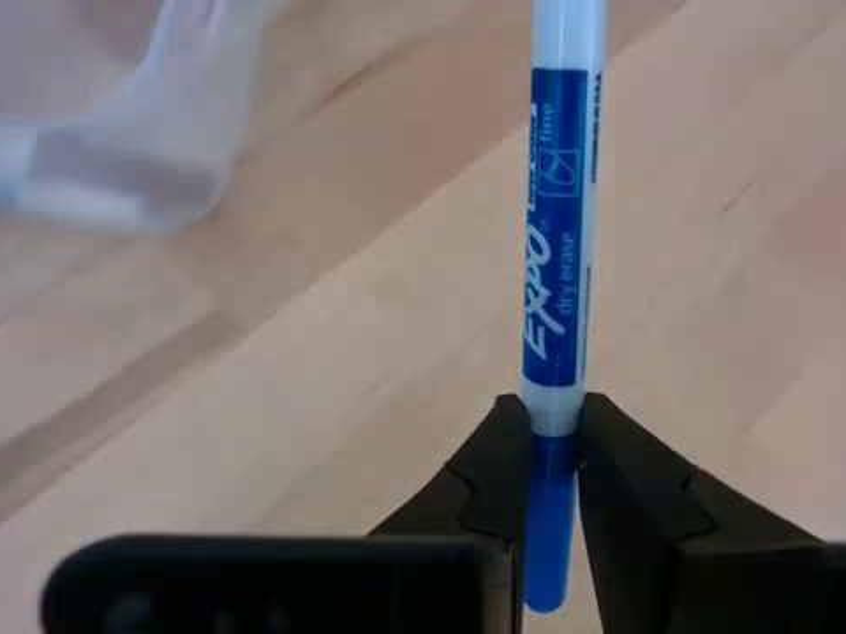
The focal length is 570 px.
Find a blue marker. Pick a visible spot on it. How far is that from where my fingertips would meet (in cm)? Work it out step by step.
Where the fingertips would meet: at (531, 421), depth ≈ 11.0 cm
Blue marker: at (561, 229), depth ≈ 8.3 cm
Ahead = object depth − fingertip depth = 8.3 − 11.0 = -2.7 cm
Right of the fingertips ≈ 0.2 cm
Down from the fingertips ≈ -3.3 cm
Total distance = √(ahead² + right² + down²) = √((-2.7)² + 0.2² + (-3.3)²) = 4.3 cm
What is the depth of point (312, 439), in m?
0.18
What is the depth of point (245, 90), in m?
0.20
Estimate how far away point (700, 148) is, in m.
0.24
